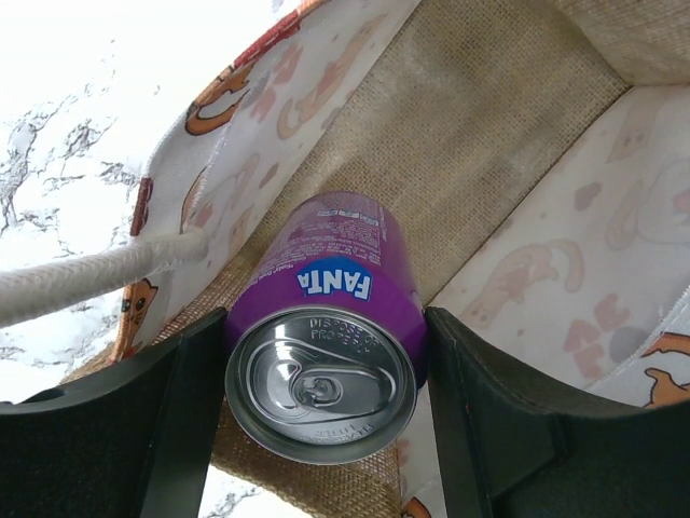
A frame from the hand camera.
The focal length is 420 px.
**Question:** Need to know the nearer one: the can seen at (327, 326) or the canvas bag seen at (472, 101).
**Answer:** In the comparison between the can seen at (327, 326) and the canvas bag seen at (472, 101), the closer to the camera is the can.

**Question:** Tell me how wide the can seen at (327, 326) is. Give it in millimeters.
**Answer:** From the image, the width of the can seen at (327, 326) is estimated at 57 millimeters.

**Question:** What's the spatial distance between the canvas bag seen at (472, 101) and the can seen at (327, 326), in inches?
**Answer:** The real-world distance between the canvas bag seen at (472, 101) and the can seen at (327, 326) is approximately 7.0 inches.

